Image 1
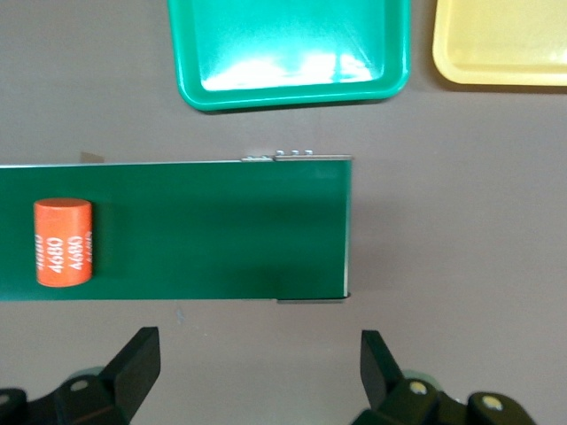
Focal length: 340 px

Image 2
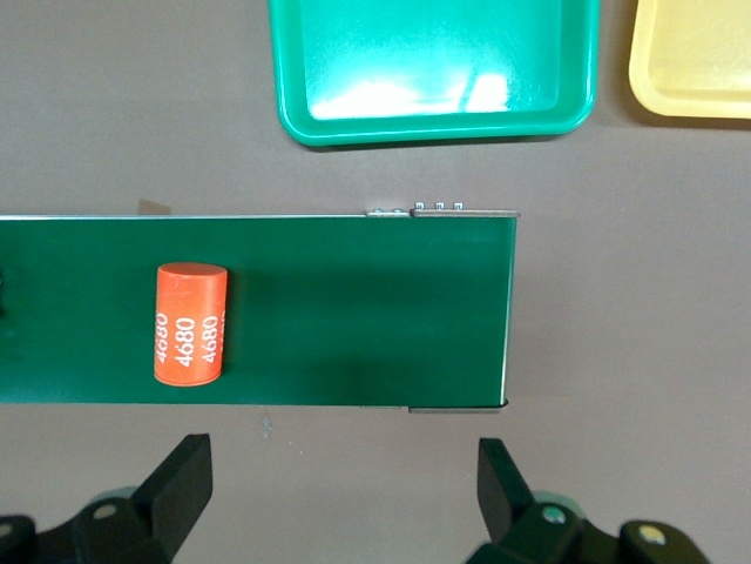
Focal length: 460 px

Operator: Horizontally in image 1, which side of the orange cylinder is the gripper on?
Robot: Right.
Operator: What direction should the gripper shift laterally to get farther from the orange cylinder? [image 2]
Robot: Right.
